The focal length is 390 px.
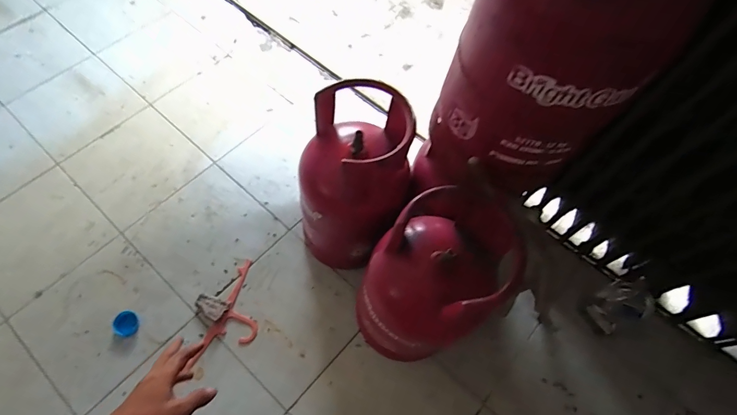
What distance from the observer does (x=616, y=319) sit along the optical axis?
1206mm

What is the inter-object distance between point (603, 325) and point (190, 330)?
4.177 feet

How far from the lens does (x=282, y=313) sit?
1.21 meters

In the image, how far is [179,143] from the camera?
1480mm

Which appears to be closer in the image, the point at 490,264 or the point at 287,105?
the point at 490,264

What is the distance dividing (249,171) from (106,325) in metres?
0.70

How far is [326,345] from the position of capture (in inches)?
46.50

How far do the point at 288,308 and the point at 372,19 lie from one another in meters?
1.52

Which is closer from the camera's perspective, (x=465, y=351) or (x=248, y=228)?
(x=465, y=351)

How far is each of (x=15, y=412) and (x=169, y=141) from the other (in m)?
0.99

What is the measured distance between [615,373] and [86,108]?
2.14m

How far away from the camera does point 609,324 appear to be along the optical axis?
122.2 cm

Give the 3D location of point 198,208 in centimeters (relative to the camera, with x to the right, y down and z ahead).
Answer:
(-60.9, 0.3, 135.7)

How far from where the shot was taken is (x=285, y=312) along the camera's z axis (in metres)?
1.22

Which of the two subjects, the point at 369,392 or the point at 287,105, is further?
the point at 287,105

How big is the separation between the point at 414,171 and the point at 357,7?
4.439 ft

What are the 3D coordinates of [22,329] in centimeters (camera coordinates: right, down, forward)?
(-106.5, 37.5, 111.3)

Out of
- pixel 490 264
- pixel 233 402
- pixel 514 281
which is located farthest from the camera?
pixel 233 402

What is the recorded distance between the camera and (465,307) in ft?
2.31

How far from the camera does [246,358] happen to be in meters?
1.14

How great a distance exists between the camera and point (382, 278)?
35.69 inches

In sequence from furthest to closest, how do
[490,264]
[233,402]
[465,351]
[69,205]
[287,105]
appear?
[287,105], [69,205], [465,351], [233,402], [490,264]

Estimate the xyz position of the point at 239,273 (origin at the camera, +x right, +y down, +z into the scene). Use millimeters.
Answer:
(-429, 221, 1260)
